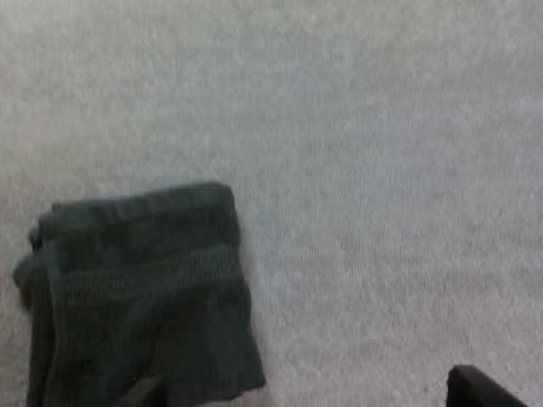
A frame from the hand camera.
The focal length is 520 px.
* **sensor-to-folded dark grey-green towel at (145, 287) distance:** 32.9 cm
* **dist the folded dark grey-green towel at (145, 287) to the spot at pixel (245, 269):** 6.9 cm
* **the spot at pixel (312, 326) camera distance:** 35.4 cm
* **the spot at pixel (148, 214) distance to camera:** 34.6 cm
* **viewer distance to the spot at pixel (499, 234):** 38.0 cm
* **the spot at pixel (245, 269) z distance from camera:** 35.9 cm
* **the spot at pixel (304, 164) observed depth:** 38.1 cm
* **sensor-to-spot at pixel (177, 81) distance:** 38.8 cm
